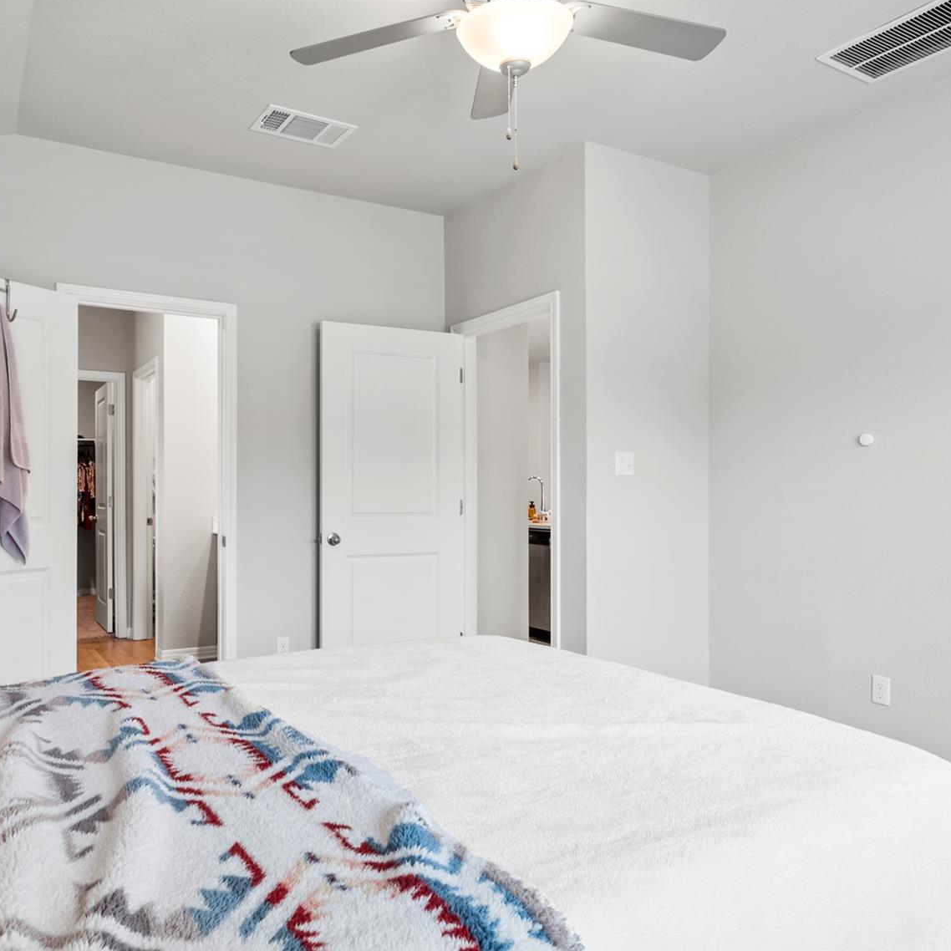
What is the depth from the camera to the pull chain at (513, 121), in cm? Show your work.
Edges: (510, 72), (512, 168)
True size across the line of sight ≈ 27.1 cm
Size in the image = √((512 − 510)² + (168 − 72)²) = 96 px
Focal length ≈ 760 px
Distance = focal length × true size / size in the image = 760 × 27.1 / 96 = 214.5 cm
